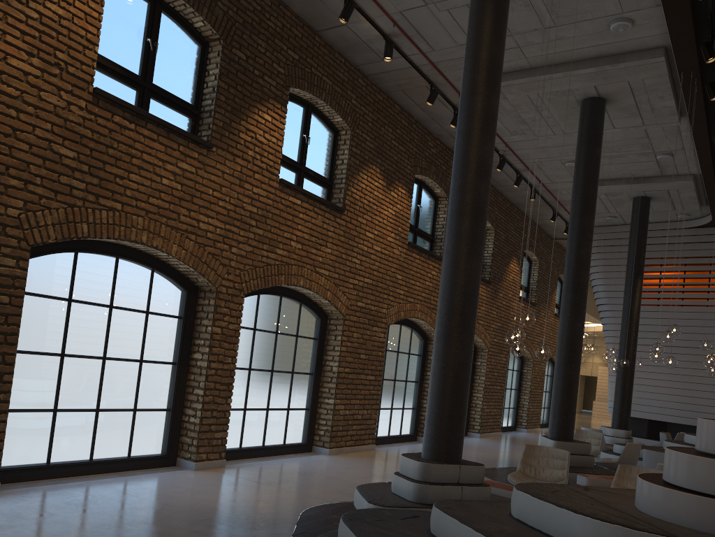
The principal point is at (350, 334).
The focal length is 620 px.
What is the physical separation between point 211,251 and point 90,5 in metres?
2.75

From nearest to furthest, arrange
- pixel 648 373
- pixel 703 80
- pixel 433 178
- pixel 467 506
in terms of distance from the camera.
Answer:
pixel 467 506 < pixel 703 80 < pixel 433 178 < pixel 648 373

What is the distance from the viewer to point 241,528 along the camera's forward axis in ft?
17.3

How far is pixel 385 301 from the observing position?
1100 centimetres

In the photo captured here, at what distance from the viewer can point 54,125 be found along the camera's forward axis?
5703 mm

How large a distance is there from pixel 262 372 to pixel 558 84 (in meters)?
6.16

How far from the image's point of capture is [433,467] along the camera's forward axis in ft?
17.9

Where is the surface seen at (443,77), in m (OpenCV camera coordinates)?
(1.47, -4.04, 9.66)

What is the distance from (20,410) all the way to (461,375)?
424cm

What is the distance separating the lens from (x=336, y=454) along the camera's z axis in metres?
9.98

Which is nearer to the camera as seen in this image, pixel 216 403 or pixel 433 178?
pixel 216 403

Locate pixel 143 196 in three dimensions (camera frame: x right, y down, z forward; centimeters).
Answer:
(-220, -148, 655)

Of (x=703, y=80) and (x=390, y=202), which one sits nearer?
(x=703, y=80)

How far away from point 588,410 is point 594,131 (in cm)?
3724

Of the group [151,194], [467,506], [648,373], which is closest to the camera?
[467,506]

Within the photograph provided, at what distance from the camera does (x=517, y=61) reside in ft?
29.5

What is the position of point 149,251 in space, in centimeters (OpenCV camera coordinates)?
(-224, -94, 689)

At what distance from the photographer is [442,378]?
5643 millimetres

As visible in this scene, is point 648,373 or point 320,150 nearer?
point 320,150

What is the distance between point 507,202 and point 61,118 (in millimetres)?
12217

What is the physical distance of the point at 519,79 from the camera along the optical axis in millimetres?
9224

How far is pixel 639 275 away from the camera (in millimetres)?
13910

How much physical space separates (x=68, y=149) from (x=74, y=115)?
1.08 ft
